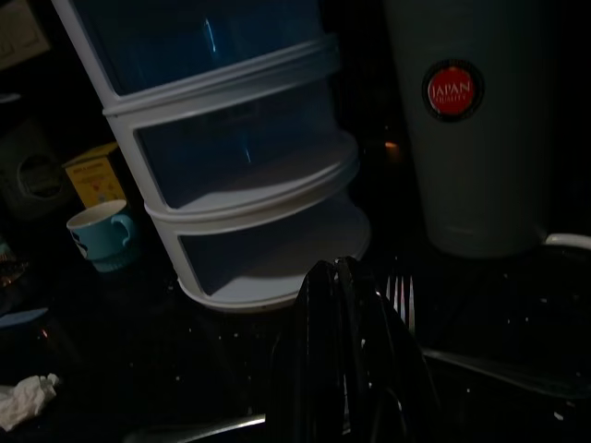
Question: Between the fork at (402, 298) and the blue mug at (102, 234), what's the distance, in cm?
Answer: 39.0 cm.

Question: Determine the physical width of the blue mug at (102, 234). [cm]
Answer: 8.4 cm.

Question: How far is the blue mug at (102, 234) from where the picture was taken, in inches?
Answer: 19.3 in.

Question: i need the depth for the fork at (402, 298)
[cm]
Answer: 30.5 cm.

